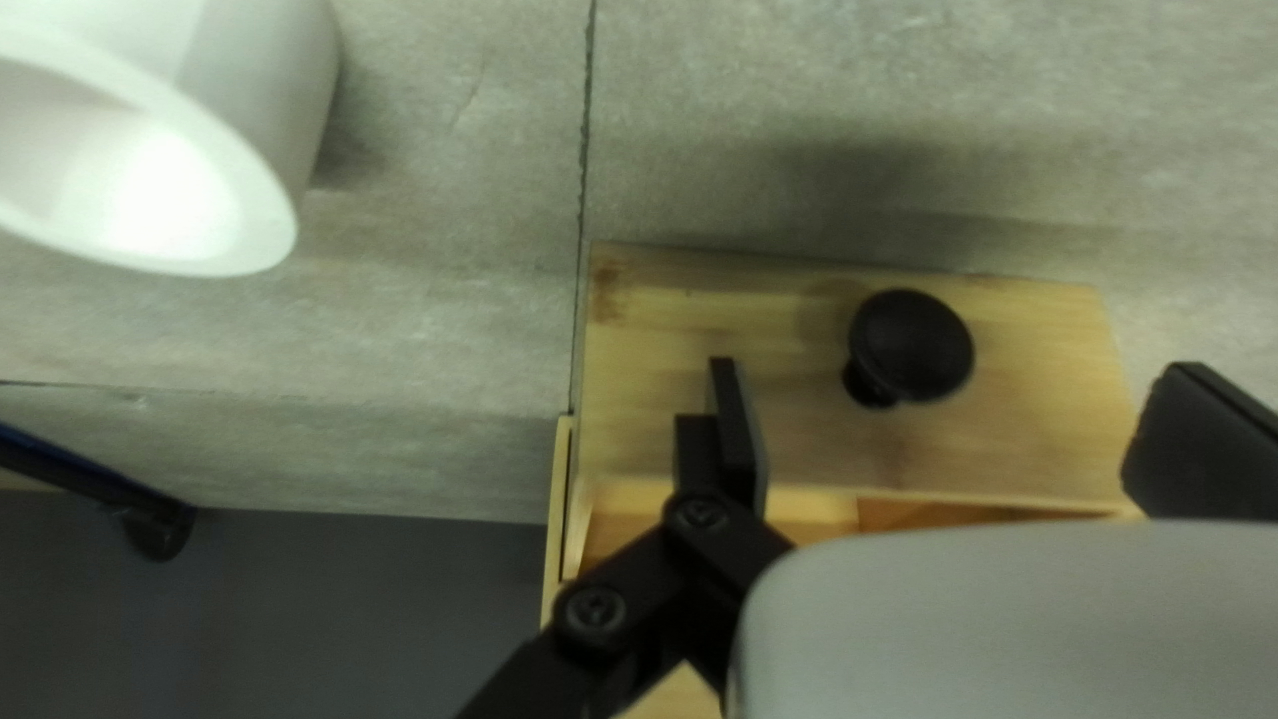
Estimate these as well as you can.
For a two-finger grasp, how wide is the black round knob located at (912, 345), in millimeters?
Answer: 29 mm
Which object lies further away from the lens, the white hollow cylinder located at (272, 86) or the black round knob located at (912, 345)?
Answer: the black round knob
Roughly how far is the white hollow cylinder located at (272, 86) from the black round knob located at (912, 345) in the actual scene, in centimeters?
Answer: 13.5 cm
